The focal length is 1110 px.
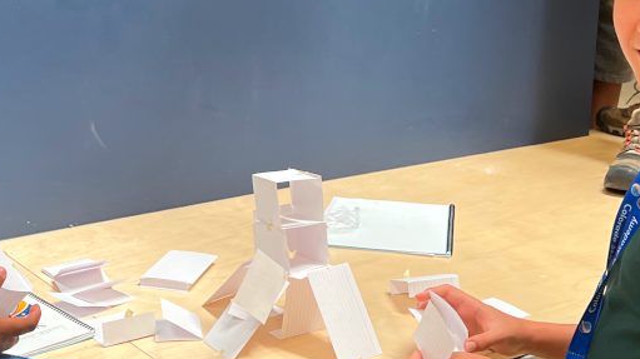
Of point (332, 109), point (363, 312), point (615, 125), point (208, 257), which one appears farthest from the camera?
point (615, 125)

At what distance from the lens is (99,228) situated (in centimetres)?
240

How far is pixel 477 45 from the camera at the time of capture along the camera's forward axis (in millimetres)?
3086

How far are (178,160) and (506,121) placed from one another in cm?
108

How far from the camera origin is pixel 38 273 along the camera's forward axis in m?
2.12

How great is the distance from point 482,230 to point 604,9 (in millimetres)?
1385

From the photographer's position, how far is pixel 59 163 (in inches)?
93.5

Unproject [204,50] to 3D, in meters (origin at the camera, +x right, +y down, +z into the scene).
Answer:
(-0.26, -0.29, 2.55)

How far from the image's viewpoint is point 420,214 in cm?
254

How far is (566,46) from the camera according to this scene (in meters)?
3.29

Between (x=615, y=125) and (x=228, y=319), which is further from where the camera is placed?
(x=615, y=125)

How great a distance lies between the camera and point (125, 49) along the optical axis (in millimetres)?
2420

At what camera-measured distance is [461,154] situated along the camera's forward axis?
10.3 feet

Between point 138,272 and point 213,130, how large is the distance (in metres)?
0.56

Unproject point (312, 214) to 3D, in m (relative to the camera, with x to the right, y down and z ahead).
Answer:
(-0.01, 0.06, 1.94)

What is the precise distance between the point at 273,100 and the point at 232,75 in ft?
0.46

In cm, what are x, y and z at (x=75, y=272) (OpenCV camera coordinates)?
(-45, 17, 202)

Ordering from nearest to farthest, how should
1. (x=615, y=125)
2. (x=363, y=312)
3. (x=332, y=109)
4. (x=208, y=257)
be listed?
(x=363, y=312), (x=208, y=257), (x=332, y=109), (x=615, y=125)

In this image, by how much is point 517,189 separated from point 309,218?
1.00m

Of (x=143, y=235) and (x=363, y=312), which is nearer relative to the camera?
(x=363, y=312)

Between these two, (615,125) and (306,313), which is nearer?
(306,313)

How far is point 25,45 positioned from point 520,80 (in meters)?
1.50

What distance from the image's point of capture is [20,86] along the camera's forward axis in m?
2.28
